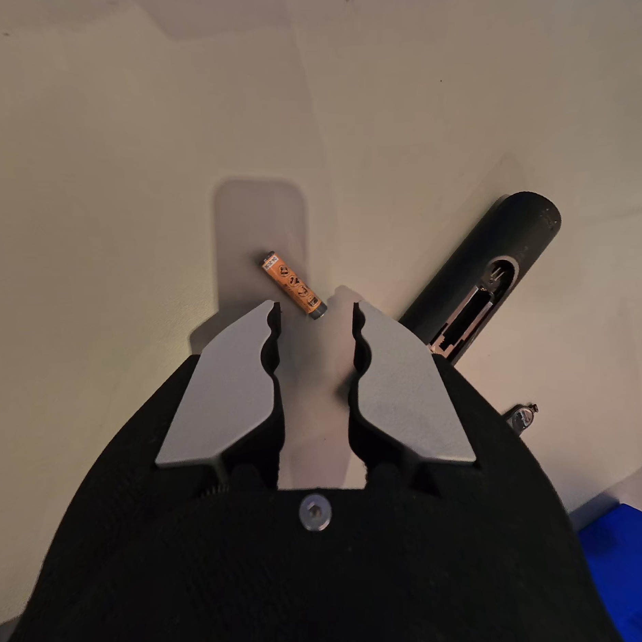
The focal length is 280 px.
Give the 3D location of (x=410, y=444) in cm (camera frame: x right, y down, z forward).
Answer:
(2.1, 2.9, 6.6)

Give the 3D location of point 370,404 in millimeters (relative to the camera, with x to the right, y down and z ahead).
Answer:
(14, 23, 76)

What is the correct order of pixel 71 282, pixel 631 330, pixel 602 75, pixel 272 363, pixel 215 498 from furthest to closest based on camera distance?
1. pixel 631 330
2. pixel 602 75
3. pixel 71 282
4. pixel 272 363
5. pixel 215 498

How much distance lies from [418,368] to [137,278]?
0.135 m

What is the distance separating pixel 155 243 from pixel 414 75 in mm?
175

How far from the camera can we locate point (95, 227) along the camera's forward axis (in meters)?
0.128

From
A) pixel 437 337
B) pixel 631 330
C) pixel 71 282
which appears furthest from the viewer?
pixel 631 330

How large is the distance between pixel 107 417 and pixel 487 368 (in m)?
0.233

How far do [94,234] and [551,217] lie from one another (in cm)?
25.1

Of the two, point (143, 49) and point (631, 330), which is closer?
point (143, 49)

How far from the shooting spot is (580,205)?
0.668 feet

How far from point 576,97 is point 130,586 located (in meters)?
0.323

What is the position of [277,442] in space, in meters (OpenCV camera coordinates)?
(-0.012, 0.034, 0.077)

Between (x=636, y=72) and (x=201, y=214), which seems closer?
(x=201, y=214)

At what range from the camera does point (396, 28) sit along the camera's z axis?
0.511 ft

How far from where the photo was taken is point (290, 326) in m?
0.157

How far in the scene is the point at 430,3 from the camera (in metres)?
0.159

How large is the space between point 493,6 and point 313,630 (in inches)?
11.48

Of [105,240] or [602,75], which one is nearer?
[105,240]

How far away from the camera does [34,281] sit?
12.4cm

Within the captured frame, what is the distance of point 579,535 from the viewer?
0.234m

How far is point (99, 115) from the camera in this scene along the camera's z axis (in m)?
0.125

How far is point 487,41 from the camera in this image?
171mm
